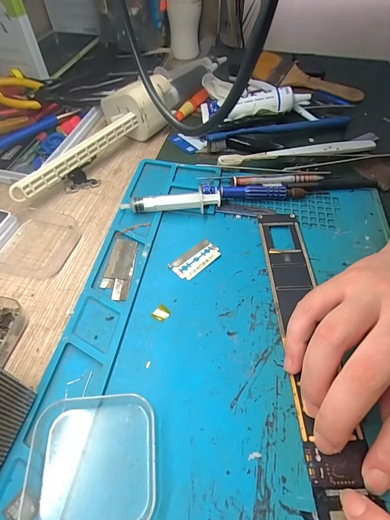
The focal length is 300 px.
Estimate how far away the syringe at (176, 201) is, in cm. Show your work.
Edges: (122, 204), (221, 200)
Actual size parallel to the image plane ≈ 9.1 cm
Size in the image = √((221 - 122)² + (204 - 200)²) = 99 px
Depth = focal length × actual size / size in the image = 300 × 9.1 / 99 = 27.6 cm
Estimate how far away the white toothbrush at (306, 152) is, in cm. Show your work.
Edges: (217, 161), (376, 145)
Actual size parallel to the image plane ≈ 17.3 cm
Size in the image = √((376 - 217)² + (161 - 145)²) = 160 px
Depth = focal length × actual size / size in the image = 300 × 17.3 / 160 = 32.4 cm
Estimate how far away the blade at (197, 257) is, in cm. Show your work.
Edges: (176, 275), (214, 245)
Actual size parallel to the image plane ≈ 4.0 cm
Size in the image = √((214 - 176)² + (275 - 245)²) = 48 px
Depth = focal length × actual size / size in the image = 300 × 4.0 / 48 = 25.0 cm
